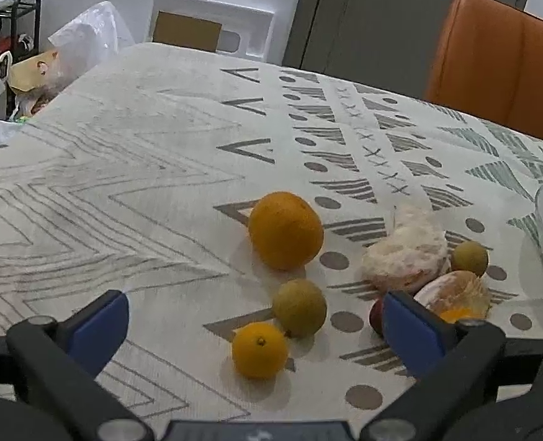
Question: How far away from the viewer does point 176,386 sit?
[A] 382 mm [B] 85 mm [C] 180 mm [D] 40 mm
Answer: C

Question: Which is further into the scene, the orange chair at 517,71 or the greenish fruit at 300,307?
[A] the greenish fruit [B] the orange chair
Answer: B

Question: From the viewpoint of this shot, is the shoe rack at 16,13 under 920 mm away?
[A] No [B] Yes
Answer: A

Question: Please report the distance between the lens and point 30,128.
[A] 303 mm [B] 77 mm [C] 122 mm [D] 192 mm
Answer: A

Question: What's the camera's distance to point 187,293?
[A] 115 mm [B] 222 mm
Answer: B

Question: Which object lies further away from the lens, point 157,241 or point 294,37?
[A] point 294,37 [B] point 157,241
Answer: A

Question: What is the true 3D distance from the greenish fruit at 300,307 to the shoe rack at 16,13?
[A] 2353 mm [B] 1668 mm [C] 1182 mm
Answer: B

